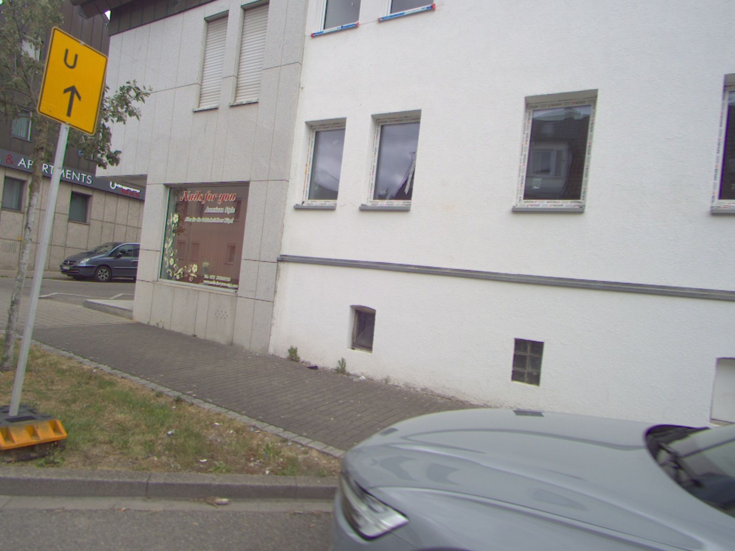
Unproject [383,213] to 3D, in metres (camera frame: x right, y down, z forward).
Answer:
(0.22, -0.86, 6.63)

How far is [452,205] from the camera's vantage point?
6.16 meters

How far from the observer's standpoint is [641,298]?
5012 mm

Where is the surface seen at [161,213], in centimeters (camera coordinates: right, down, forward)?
(-421, -121, 905)

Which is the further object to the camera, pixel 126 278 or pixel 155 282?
pixel 126 278

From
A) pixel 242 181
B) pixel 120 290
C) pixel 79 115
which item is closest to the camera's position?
pixel 79 115

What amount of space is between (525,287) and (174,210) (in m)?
7.17

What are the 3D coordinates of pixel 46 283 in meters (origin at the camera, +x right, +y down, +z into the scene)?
(-11.40, 0.27, 15.55)

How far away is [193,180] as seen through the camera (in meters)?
8.59

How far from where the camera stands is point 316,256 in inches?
282

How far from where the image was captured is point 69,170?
1984cm

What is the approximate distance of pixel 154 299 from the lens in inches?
352

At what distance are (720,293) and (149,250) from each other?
9.16 metres

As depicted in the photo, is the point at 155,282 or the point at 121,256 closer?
the point at 155,282

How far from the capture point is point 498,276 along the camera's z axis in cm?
581

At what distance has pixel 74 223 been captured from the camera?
803 inches

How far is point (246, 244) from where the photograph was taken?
775cm

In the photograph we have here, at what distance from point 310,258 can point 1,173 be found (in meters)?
17.9

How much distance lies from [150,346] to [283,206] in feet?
10.0

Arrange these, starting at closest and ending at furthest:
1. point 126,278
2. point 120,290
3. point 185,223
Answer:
point 185,223 → point 120,290 → point 126,278

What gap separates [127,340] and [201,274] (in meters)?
1.87

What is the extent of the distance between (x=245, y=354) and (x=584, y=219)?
5294 mm

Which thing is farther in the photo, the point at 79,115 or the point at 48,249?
the point at 48,249
